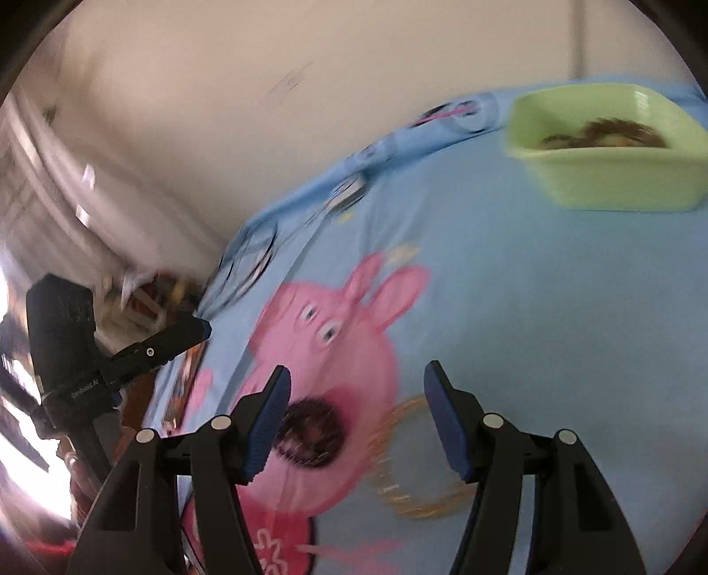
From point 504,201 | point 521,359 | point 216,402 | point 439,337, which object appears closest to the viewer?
point 521,359

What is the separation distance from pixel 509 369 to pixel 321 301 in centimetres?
17.6

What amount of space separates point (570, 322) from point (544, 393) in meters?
0.04

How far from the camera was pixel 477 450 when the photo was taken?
65 millimetres

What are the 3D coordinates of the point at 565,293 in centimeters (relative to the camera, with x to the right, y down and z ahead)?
(11.4, -0.4, 11.6)

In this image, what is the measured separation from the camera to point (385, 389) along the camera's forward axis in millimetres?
156

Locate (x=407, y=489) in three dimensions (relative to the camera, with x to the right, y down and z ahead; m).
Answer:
(0.025, 0.094, 0.110)

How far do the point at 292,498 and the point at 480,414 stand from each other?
0.14 m

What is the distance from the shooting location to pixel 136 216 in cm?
56.5

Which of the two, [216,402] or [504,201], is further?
[216,402]

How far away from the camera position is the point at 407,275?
0.658 ft

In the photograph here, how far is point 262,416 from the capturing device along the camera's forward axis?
0.266 feet

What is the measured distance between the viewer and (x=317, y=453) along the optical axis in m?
0.15

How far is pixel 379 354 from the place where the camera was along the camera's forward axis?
0.572 ft

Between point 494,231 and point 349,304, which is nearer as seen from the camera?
point 494,231

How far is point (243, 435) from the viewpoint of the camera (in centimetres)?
7.0

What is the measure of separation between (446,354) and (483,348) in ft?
0.07

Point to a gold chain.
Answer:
(412,469)
